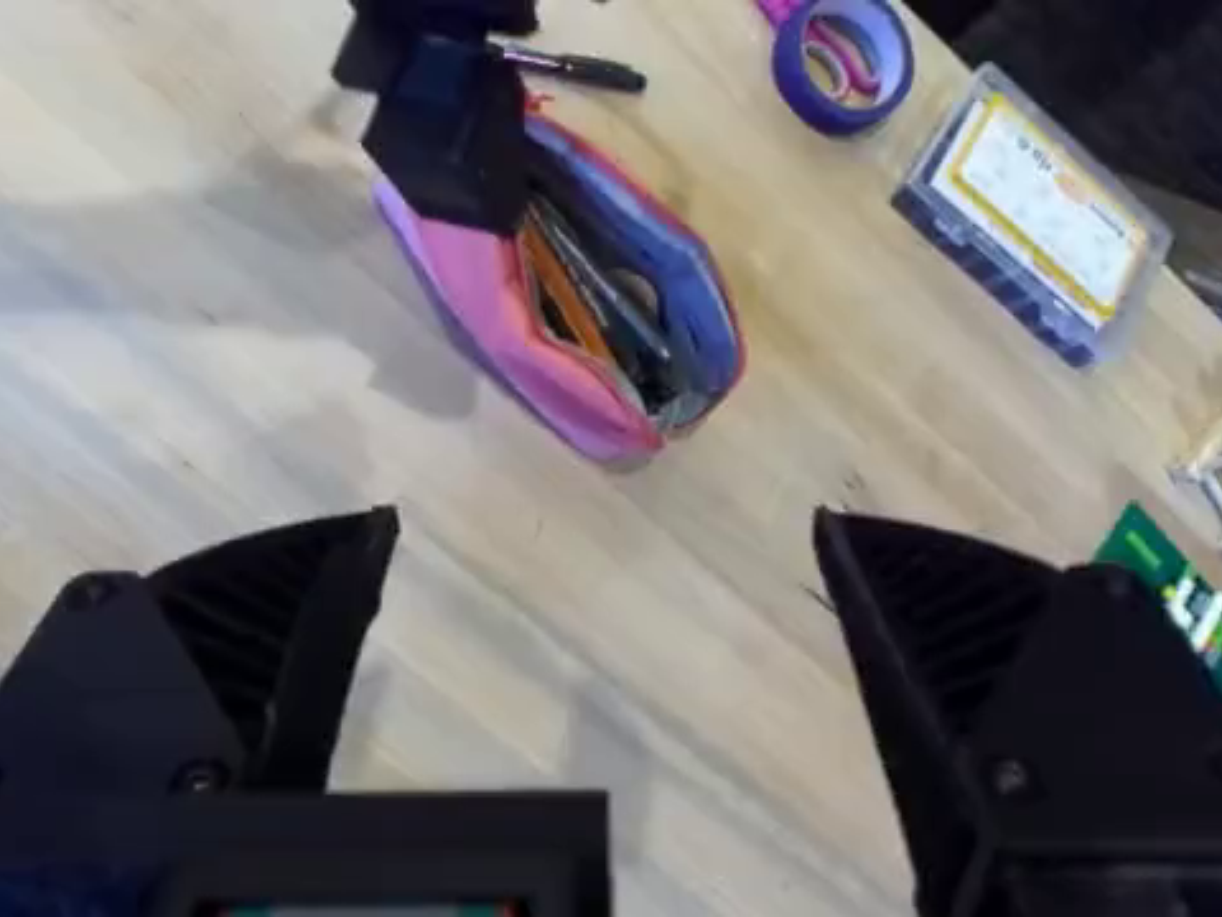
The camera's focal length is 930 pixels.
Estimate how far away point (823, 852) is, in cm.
52.7
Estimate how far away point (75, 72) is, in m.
0.482
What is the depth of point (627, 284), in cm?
52.1
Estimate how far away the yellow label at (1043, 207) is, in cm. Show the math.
Actual span ~ 16.1 cm
Endpoints: (959, 133), (1125, 280)
Apparent span = sqrt((1125 - 959)**2 + (280 - 133)**2) = 222 px
Distance = focal length * actual span / apparent span = 930 * 16.1 / 222 = 67.4 cm
